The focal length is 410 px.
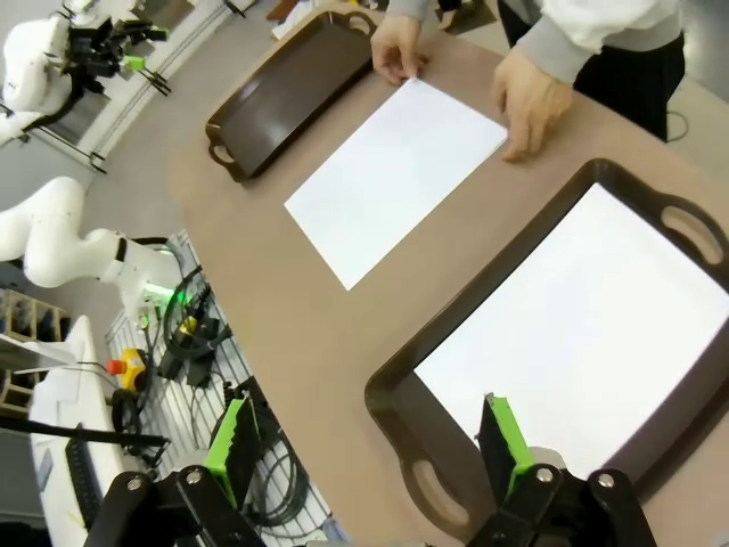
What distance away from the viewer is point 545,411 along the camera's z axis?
36.4 centimetres

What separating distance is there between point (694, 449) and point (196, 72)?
3.909 m

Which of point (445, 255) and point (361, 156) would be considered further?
point (361, 156)

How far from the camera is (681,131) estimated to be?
1181 mm

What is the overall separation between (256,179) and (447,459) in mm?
556

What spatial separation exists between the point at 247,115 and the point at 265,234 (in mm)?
322

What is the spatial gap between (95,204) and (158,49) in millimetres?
1608

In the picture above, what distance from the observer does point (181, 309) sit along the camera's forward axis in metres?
0.886

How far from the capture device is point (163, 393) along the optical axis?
33.59 inches

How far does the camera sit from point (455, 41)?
59.7 centimetres

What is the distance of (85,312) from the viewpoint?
106.58 inches

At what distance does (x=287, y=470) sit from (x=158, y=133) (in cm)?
325.2

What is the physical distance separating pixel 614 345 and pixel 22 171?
15.220 feet

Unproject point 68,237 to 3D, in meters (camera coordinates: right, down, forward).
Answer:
(-0.596, -0.090, 0.667)

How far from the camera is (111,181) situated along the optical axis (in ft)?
10.624

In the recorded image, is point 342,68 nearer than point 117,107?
Yes

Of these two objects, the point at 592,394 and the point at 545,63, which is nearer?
the point at 592,394

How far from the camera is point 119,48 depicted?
514mm

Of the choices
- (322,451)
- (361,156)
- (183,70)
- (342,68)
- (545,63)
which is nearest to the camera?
(545,63)

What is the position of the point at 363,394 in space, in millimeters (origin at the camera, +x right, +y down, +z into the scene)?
(-3, 122, 438)

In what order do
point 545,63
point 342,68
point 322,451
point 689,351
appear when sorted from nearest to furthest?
point 689,351, point 545,63, point 322,451, point 342,68

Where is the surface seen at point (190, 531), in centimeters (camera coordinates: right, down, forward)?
(-4.7, 6.7, 8.9)

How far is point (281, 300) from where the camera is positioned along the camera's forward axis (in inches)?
22.85
